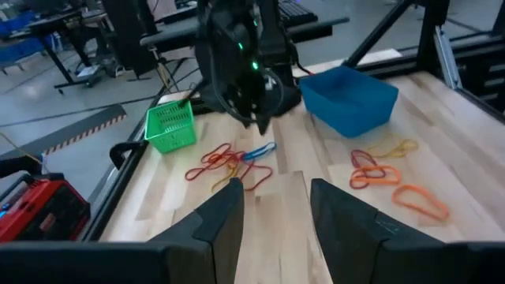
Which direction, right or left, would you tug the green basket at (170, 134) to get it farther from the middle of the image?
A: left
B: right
A

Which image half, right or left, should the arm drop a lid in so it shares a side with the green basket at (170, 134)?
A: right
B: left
B

